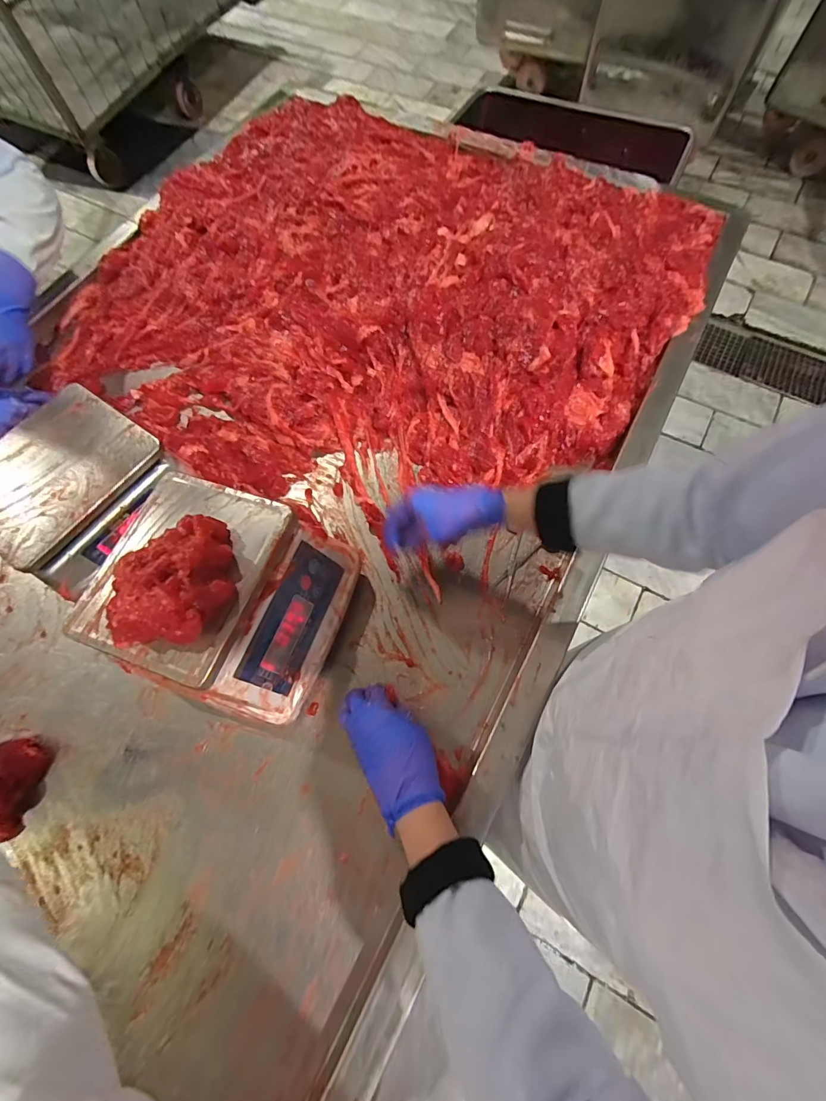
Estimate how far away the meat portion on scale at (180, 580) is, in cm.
43.2
